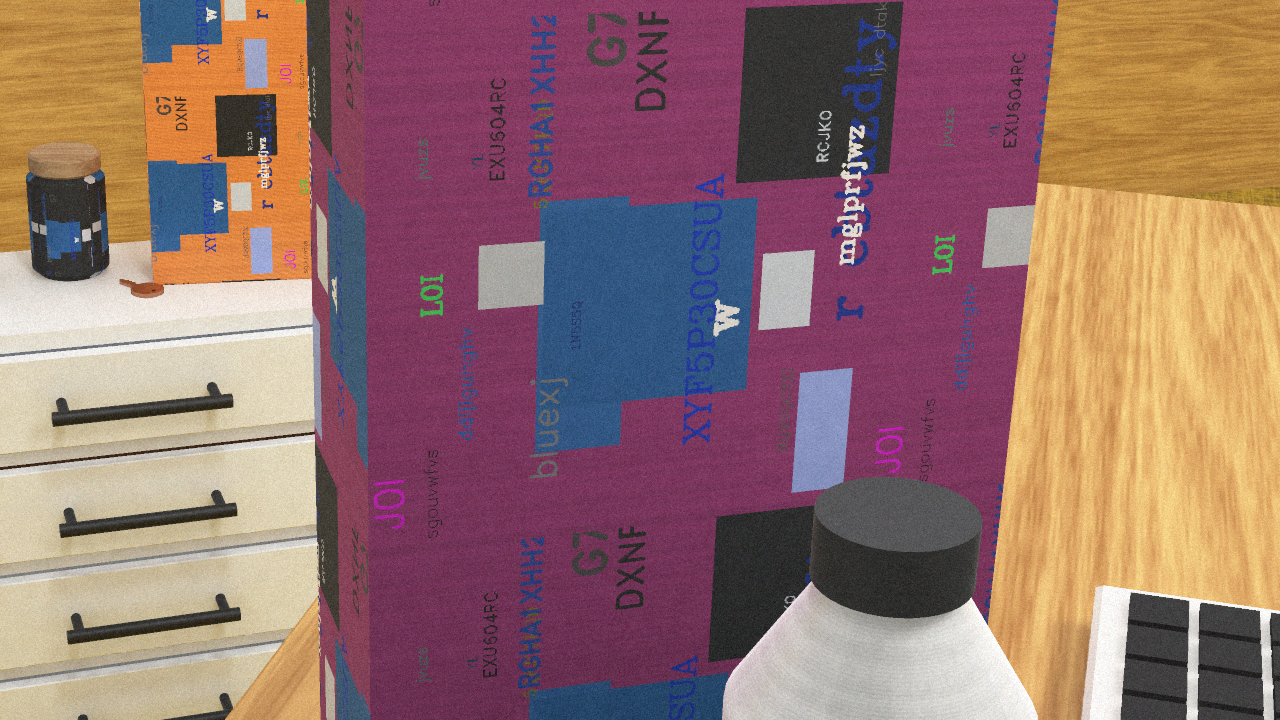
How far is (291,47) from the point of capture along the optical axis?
1.68m

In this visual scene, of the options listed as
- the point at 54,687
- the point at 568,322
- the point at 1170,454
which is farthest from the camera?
the point at 54,687

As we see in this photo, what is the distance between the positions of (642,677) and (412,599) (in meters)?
0.06

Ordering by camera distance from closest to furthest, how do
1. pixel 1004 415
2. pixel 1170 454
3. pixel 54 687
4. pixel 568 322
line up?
pixel 568 322 < pixel 1004 415 < pixel 1170 454 < pixel 54 687

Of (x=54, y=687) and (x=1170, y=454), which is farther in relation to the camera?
(x=54, y=687)

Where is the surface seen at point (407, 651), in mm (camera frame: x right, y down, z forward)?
(-50, 63, 470)

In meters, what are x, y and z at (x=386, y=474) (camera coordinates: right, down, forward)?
(-0.052, 0.024, 0.452)

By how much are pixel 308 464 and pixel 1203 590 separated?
1.17m

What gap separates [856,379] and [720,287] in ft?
0.14

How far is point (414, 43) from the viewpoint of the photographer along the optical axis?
1.376 feet

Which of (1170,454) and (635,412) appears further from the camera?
(1170,454)

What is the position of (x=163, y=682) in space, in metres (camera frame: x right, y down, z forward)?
(-0.383, 0.260, 1.761)

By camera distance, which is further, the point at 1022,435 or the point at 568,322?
the point at 1022,435

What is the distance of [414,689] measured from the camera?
474 millimetres

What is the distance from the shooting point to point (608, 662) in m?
0.49

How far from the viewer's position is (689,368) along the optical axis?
1.528ft

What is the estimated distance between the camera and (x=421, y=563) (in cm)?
46.3

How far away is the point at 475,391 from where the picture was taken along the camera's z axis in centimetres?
45.1

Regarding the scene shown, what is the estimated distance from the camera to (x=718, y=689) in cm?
50.0

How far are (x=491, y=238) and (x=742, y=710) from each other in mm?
109

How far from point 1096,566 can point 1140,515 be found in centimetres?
4.2

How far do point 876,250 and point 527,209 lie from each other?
0.08 m

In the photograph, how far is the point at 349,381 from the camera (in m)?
0.46
